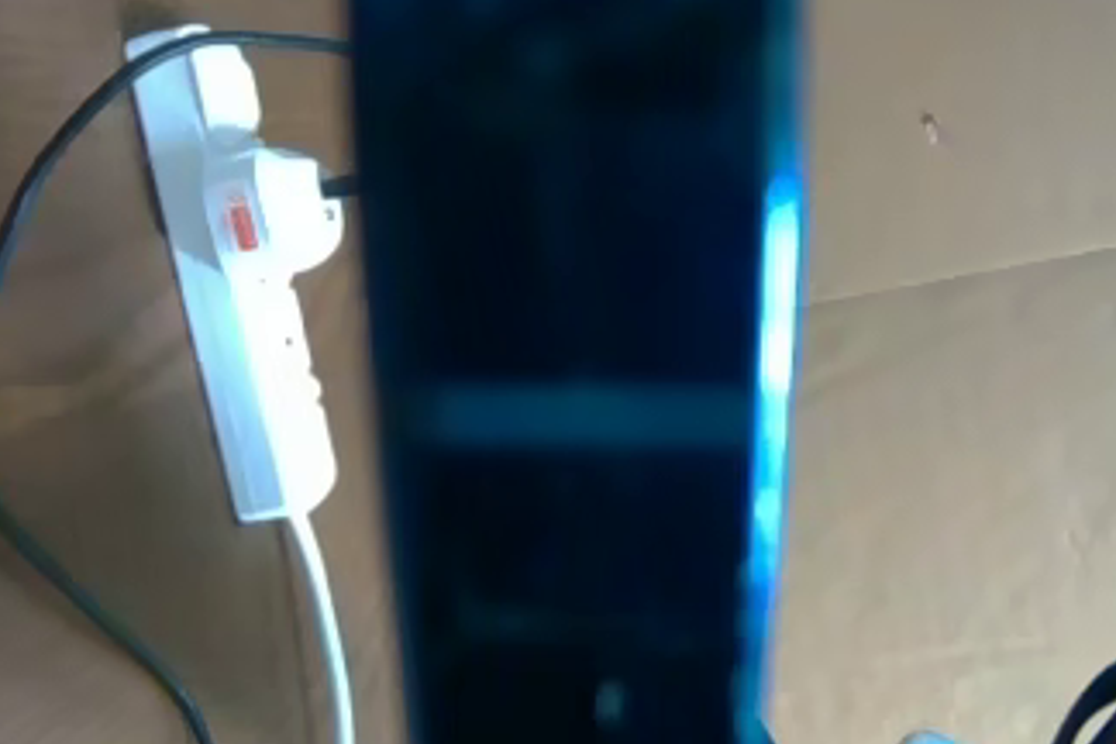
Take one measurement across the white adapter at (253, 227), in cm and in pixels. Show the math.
Physical size: about 19.6 cm
Edges: (209, 50), (321, 498)
Apparent size = sqrt((321 - 209)^2 + (498 - 50)^2) = 462 px
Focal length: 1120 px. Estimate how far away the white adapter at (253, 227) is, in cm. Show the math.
Distance = focal length * physical size / apparent size = 1120 * 19.6 / 462 = 47.5 cm
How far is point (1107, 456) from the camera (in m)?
0.845
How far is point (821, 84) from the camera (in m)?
0.848
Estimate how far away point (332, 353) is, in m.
0.601
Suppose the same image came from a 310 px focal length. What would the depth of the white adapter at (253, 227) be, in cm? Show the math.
Distance = focal length * physical size / apparent size = 310 * 19.6 / 462 = 13.2 cm
